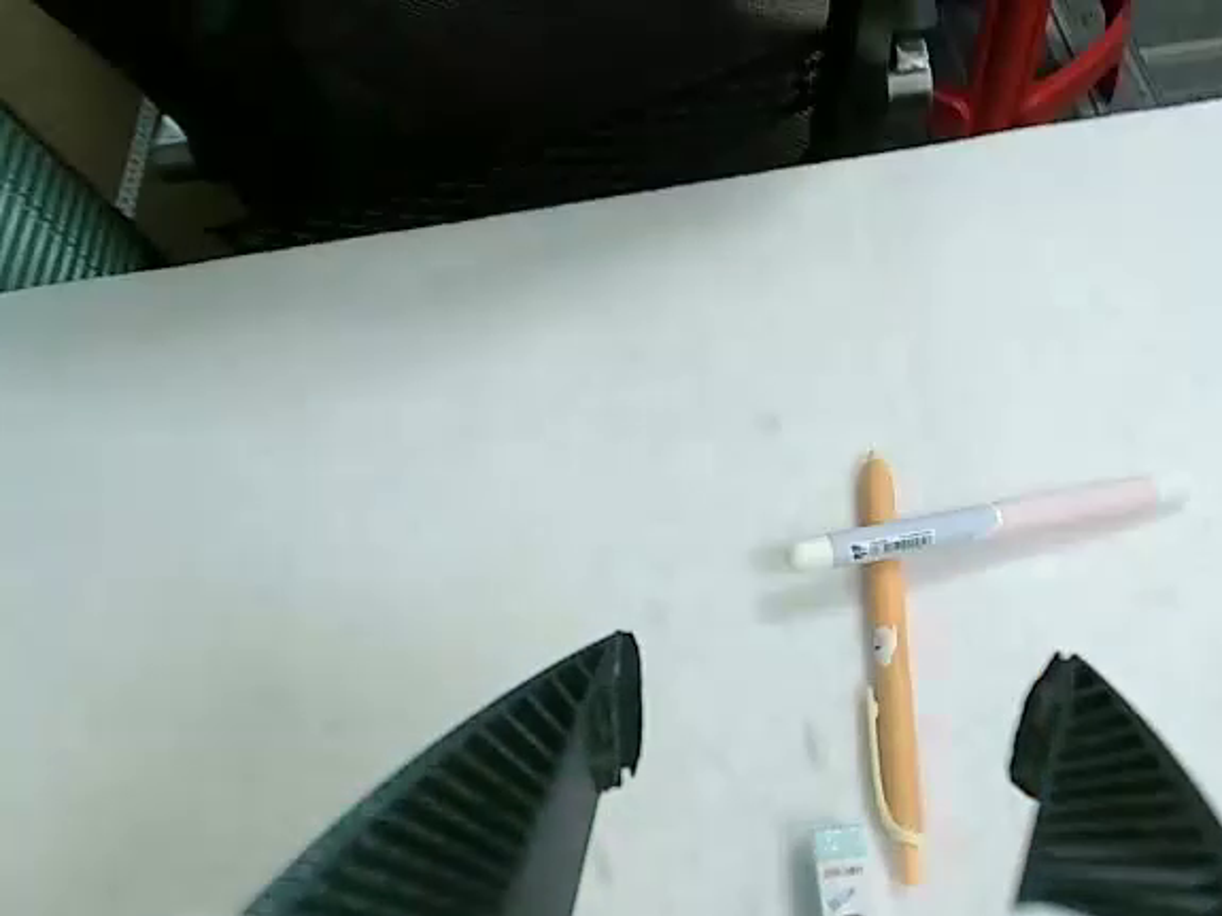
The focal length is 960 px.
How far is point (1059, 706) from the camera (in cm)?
11.5
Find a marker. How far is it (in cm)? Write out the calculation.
Pixel: (1101, 500)
Opposite edges: (790, 558), (1169, 488)
Apparent size = √((1169 − 790)² + (558 − 488)²) = 385 px
Physical size ≈ 13.8 cm
Depth = focal length × physical size / apparent size = 960 × 13.8 / 385 = 34.4 cm
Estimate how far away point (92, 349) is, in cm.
39.7
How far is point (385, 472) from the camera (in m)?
0.363
